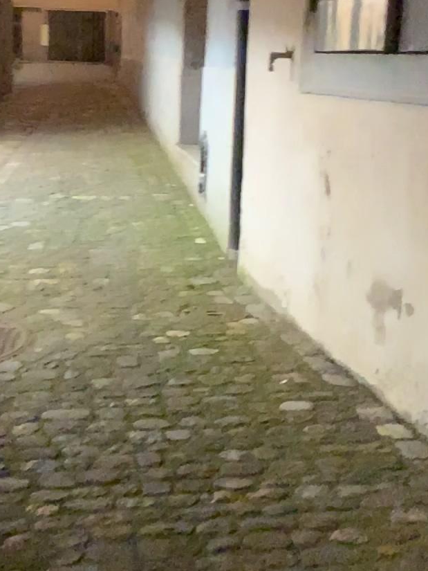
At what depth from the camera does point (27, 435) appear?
2859 millimetres

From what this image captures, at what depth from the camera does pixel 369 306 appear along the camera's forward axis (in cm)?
327

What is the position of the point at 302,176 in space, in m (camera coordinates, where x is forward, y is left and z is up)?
(3.79, -0.30, 0.38)

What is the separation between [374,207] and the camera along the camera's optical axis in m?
3.21

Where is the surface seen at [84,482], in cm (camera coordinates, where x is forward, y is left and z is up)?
(262, 31, -47)

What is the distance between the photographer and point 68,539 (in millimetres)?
2359

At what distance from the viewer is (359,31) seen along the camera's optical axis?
3.23 meters

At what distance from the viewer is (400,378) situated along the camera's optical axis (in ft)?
10.2

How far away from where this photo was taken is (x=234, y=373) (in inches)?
132

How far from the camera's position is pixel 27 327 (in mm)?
3709

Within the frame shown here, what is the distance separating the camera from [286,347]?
3634 millimetres

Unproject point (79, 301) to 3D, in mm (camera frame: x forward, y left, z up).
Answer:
(4022, 495, -57)
